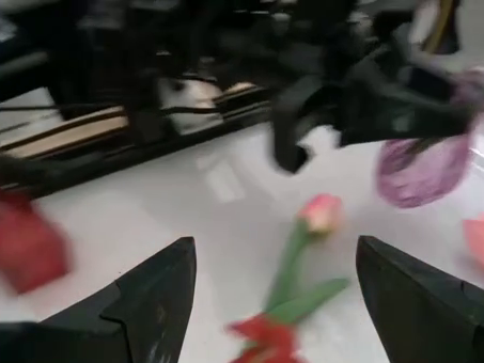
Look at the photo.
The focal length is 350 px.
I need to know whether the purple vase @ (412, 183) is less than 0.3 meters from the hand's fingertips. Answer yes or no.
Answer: Yes.
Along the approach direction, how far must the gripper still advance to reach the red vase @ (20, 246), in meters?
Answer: 0.154 meters.
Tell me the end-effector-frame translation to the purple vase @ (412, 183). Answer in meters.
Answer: Right by 0.114 meters, down by 0.027 meters and forward by 0.147 meters.
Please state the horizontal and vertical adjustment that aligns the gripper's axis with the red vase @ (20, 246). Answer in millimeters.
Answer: Left by 197 millimeters and down by 85 millimeters.
